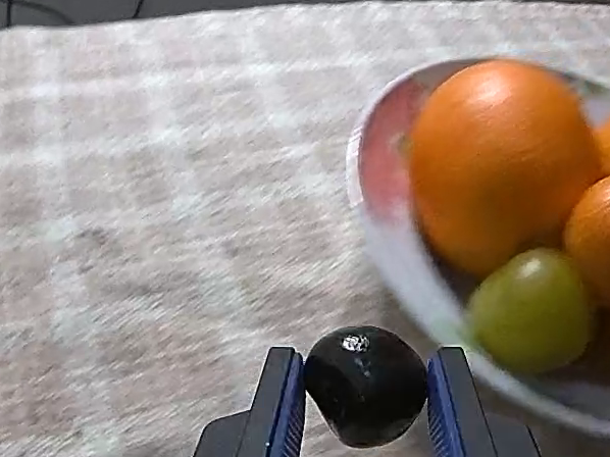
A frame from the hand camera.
How wide is the dark fruit near (364, 375) where the fingers would close on it? Something like 2.1 cm.
Give me the range from the camera to the dark fruit near (364, 375). About 11.3 cm.
